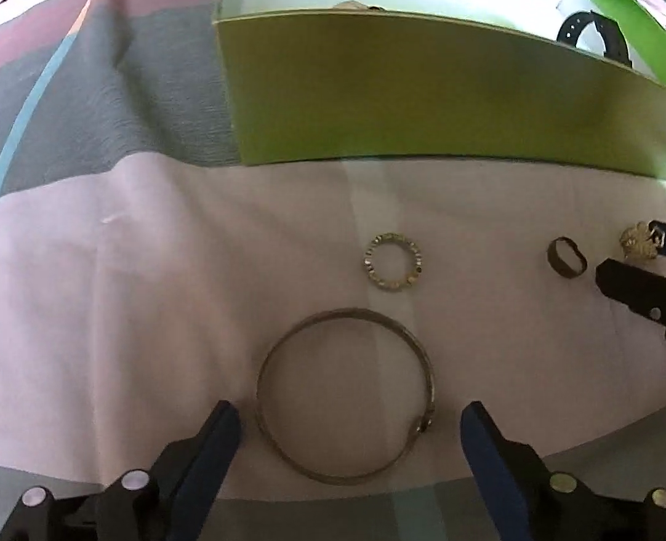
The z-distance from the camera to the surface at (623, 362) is 5.1 in.
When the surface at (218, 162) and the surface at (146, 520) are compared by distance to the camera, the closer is the surface at (146, 520).
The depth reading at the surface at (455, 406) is 4.7 in.
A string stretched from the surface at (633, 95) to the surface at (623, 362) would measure 4.7 in.
